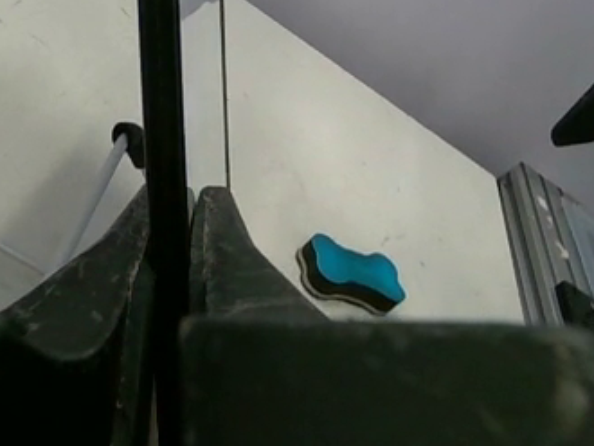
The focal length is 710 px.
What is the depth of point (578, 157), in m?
0.782
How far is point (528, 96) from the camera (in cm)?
76.3
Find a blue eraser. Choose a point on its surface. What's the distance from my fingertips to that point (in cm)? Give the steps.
Where the fingertips would meet: pixel (185, 201), depth ≈ 14.9 cm
Blue eraser: pixel (339, 272), depth ≈ 43.8 cm
Ahead = object depth − fingertip depth = 43.8 − 14.9 = 28.9 cm
Right of the fingertips ≈ 8.5 cm
Down from the fingertips ≈ 7.7 cm
Straight-line distance = √(ahead² + right² + down²) = √(28.9² + 8.5² + 7.7²) = 31.1 cm
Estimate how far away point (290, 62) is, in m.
0.650
